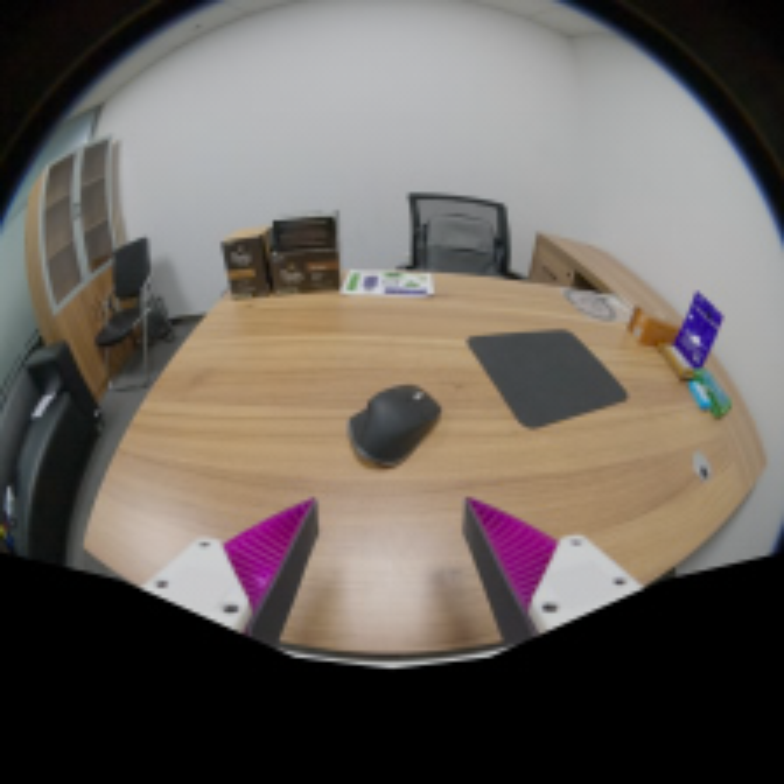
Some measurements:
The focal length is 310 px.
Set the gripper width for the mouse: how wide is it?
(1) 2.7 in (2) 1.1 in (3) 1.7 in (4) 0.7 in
1
